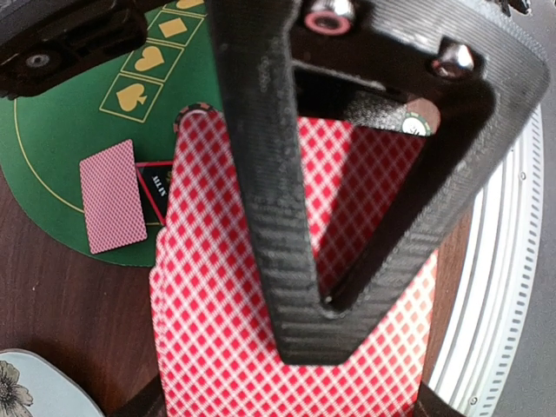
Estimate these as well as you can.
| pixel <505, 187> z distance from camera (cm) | 27.5 |
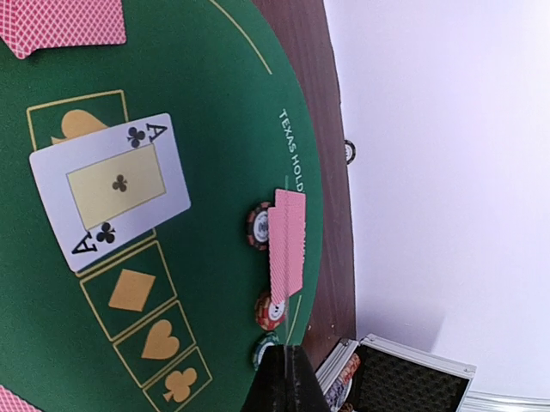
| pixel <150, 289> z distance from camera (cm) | 16.2 |
